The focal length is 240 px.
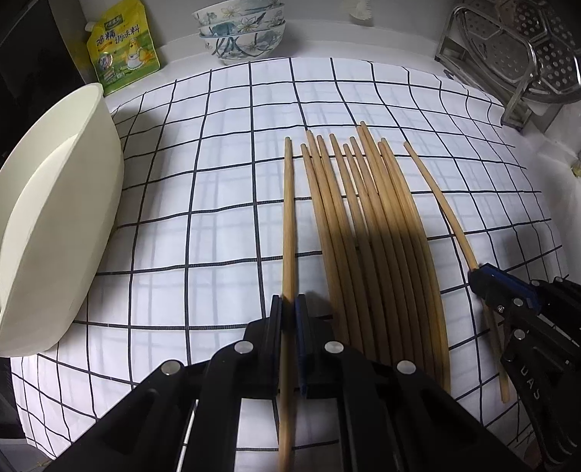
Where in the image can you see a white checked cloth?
[212,224]

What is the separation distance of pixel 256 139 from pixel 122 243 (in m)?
0.14

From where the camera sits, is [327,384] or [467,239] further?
[467,239]

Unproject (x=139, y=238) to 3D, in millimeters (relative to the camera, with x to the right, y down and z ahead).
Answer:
(-111, 1, 147)

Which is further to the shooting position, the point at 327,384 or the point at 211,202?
the point at 211,202

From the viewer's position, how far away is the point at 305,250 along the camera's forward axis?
142 mm

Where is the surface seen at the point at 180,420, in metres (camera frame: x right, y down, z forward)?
(-0.034, 0.056, 0.049)

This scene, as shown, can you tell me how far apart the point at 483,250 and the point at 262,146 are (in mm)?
200

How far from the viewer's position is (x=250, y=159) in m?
0.17

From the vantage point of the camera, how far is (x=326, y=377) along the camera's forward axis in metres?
0.07

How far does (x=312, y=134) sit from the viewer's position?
0.18m

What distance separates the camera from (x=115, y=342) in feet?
0.37

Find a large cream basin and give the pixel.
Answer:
(51, 224)

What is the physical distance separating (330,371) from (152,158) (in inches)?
8.48

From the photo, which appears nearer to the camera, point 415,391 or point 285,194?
point 415,391

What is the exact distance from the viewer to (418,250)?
0.14 meters

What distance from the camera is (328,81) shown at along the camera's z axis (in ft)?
0.71

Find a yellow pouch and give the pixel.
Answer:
[124,44]

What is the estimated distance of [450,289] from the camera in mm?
130

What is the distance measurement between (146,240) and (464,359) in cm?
23.8
